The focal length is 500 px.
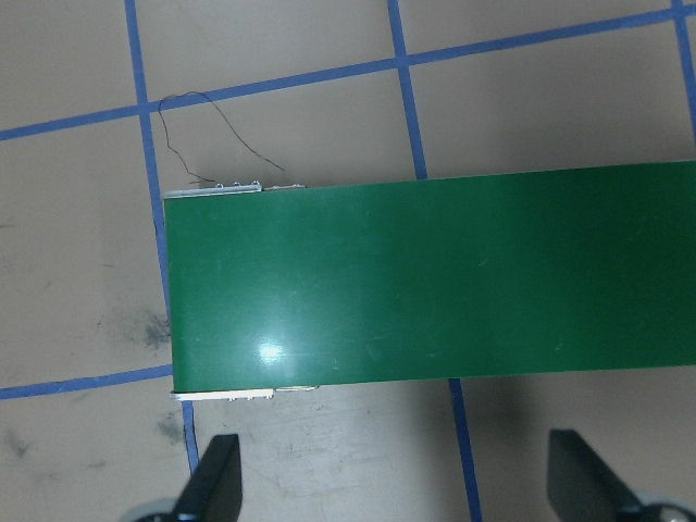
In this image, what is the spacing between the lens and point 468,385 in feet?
1.453

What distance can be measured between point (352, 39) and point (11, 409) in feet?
1.529

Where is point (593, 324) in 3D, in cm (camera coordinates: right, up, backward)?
(18.2, -4.9, -38.1)

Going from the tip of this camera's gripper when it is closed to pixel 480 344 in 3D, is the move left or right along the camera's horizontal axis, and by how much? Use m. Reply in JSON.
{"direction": "right", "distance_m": 0.085}

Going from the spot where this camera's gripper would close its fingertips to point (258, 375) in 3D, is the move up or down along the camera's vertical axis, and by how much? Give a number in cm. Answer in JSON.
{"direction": "down", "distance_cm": 3.0}

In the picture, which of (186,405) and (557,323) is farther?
(186,405)

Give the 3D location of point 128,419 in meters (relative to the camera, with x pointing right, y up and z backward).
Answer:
(-0.205, -0.146, -0.460)

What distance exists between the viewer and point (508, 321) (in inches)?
15.13

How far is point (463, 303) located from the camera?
386mm

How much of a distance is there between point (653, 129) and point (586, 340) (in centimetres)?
20.5

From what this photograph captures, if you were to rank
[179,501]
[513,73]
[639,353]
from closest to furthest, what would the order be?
[179,501]
[639,353]
[513,73]

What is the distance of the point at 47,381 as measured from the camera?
1.527 ft

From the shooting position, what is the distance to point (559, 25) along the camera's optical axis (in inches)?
17.63

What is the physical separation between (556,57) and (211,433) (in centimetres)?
45.8

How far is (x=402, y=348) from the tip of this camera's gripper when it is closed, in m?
0.227

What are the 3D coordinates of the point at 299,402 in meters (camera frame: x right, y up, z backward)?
(-0.048, -0.128, -0.451)

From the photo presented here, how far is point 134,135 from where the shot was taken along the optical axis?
468mm

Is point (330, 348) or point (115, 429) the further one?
point (115, 429)

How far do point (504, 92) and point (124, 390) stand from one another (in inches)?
17.22

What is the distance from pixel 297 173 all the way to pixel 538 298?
233 millimetres

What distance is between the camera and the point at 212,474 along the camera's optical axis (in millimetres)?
121

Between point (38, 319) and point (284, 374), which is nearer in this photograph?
point (284, 374)

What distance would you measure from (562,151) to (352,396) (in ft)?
0.938

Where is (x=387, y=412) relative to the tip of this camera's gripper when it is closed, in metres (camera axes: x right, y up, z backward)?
(0.019, -0.077, -0.286)

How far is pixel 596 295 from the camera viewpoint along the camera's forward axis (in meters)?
0.382

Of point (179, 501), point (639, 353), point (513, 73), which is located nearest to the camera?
point (179, 501)

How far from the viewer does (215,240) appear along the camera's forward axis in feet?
1.284
